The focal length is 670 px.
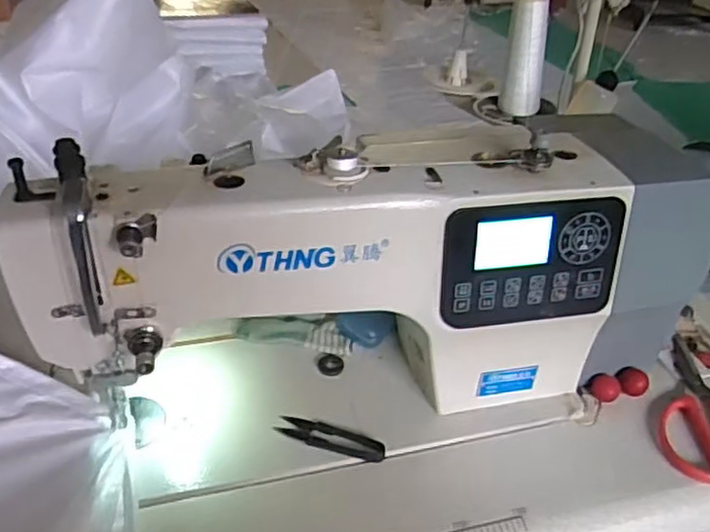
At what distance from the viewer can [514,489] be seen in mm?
552

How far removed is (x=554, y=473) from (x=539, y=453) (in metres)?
0.022

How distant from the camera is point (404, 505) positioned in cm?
52.8

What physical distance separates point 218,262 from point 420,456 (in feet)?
0.791

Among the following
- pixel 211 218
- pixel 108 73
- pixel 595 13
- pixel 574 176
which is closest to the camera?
pixel 211 218

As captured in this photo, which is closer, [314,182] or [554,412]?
[314,182]

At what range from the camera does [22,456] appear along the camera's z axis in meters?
0.528

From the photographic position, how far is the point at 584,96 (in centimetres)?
83.9

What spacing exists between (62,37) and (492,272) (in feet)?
2.405

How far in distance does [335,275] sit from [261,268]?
0.055 m

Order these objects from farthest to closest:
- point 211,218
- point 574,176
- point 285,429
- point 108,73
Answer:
point 108,73
point 285,429
point 574,176
point 211,218

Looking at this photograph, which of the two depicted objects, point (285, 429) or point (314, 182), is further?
point (285, 429)

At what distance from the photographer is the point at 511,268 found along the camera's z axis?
518 mm

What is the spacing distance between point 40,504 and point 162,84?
786 mm

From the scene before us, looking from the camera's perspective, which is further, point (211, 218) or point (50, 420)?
point (50, 420)

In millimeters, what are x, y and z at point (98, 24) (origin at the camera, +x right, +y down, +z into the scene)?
(-353, -333, 922)

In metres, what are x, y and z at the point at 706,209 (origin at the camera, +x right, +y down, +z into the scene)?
(0.299, -0.048, 0.554)

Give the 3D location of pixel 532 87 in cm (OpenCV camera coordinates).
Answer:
(25.0, -25.1, 92.1)

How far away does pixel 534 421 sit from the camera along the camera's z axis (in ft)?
2.011

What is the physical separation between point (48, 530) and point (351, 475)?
221 millimetres

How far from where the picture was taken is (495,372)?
598mm

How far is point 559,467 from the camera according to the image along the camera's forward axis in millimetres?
572

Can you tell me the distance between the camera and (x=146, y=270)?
1.508 ft
